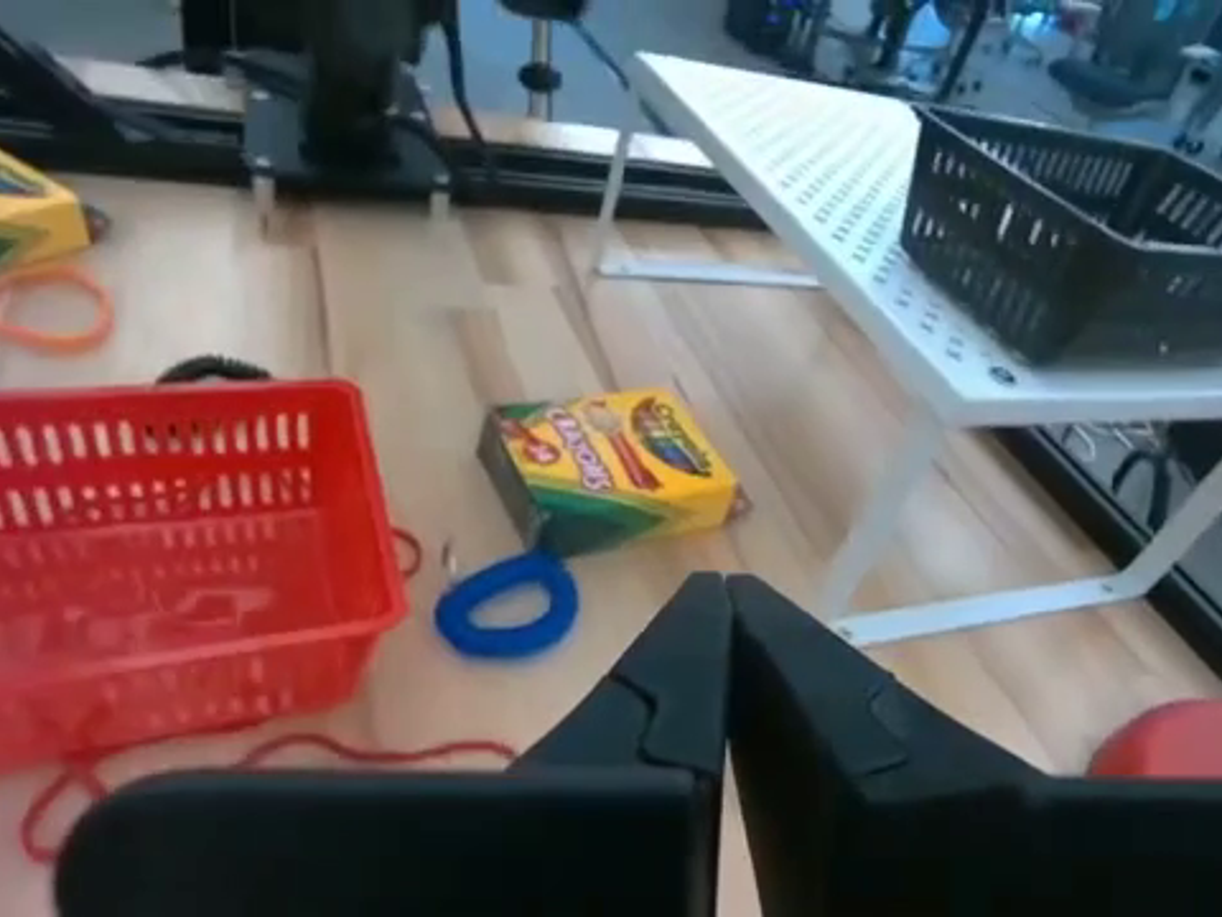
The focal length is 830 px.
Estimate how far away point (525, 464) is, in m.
0.346
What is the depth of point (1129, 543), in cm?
44.5
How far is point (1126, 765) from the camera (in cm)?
31.7
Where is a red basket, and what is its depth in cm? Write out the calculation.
Pixel: (131, 587)
Edge pixels: (116, 390), (129, 742)
Size in pixels = sqrt((129 - 116)^2 + (742 - 390)^2) = 352 px
Real size ≈ 11.4 cm
Distance from the camera = focal length * real size / size in pixels = 830 * 11.4 / 352 = 26.9 cm
